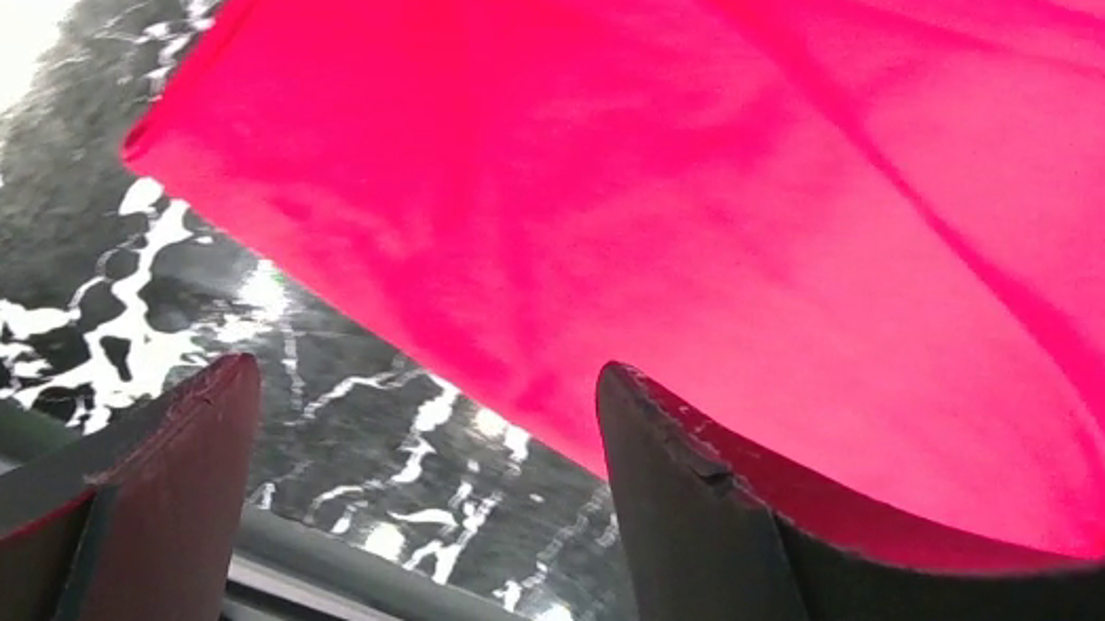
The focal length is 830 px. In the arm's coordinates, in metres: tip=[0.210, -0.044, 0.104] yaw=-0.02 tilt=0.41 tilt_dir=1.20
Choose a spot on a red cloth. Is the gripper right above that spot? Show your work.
Red cloth: pixel (685, 68)
Spot straight below the gripper: (382, 187)
Gap right in the image ≈ 0.082 m
Gap up in the image ≈ 0.033 m
Image right, in the arm's axes = (cos(yaw), sin(yaw)) = (cos(-0.02), sin(-0.02)) = (1.000, -0.020)
Image up, in the arm's axes = (-sin(yaw), cos(yaw)) = (0.020, 1.000)
Move = gap right × image right + gap up × image up = 0.082 × (1.000, -0.020) + 0.033 × (0.020, 1.000) = (0.083, 0.031) m
Target = tip + move = (0.210, -0.044) + (0.083, 0.031) = (0.293, -0.013) m
Distance to move = √(0.083² + 0.031²) = 0.089 m
Lined up (within 0.02 m)? 0.089 ≥ 0.02, so no
